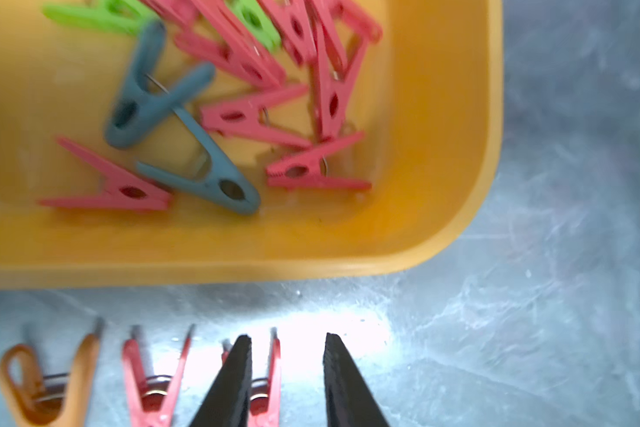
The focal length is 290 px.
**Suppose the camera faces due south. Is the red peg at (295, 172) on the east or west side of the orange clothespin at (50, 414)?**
west

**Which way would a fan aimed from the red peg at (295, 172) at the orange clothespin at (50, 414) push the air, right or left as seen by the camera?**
left

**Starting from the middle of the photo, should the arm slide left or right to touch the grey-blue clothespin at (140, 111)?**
left

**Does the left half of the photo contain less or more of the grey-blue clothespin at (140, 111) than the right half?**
more

